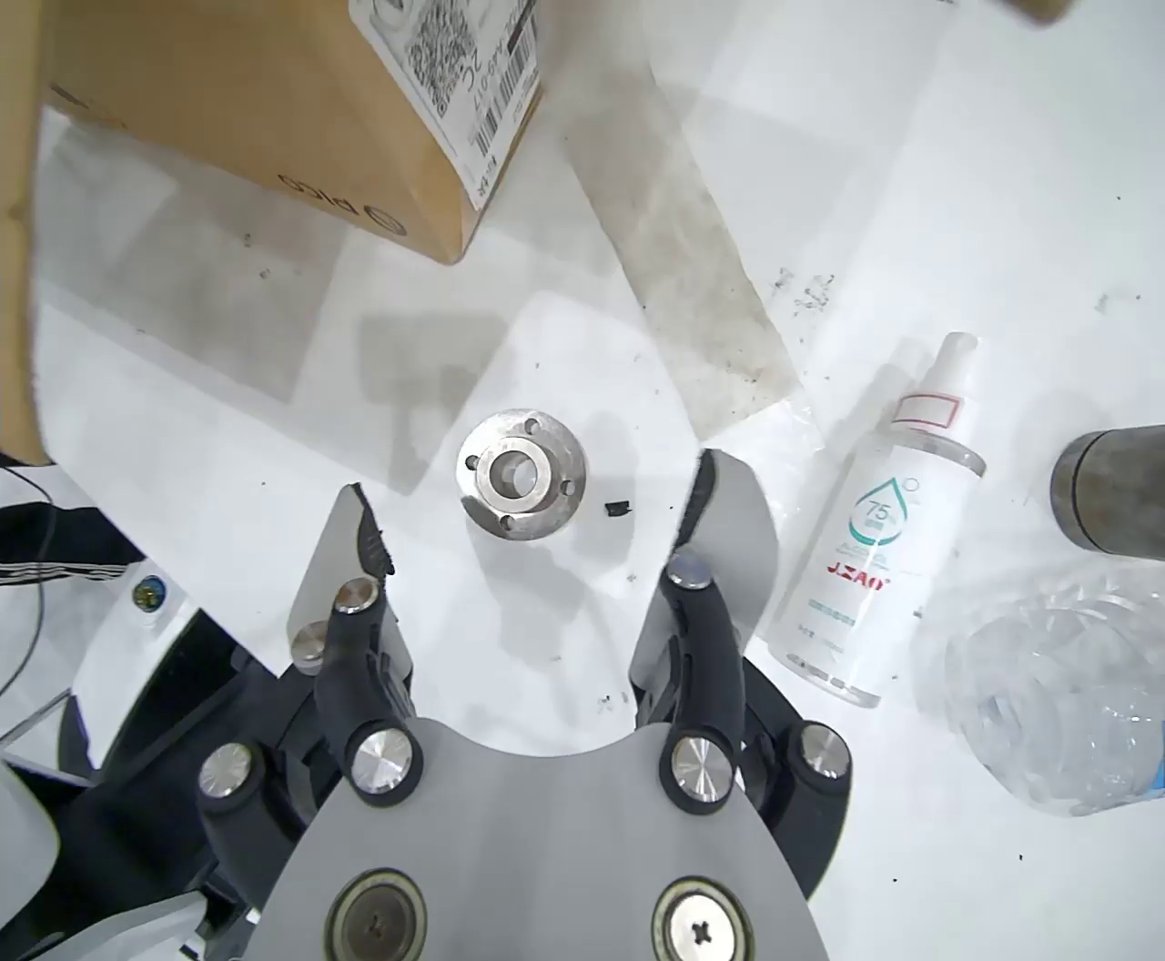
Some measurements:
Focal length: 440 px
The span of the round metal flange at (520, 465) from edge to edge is 0.055m.
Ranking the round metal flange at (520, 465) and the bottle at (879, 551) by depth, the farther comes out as the round metal flange.
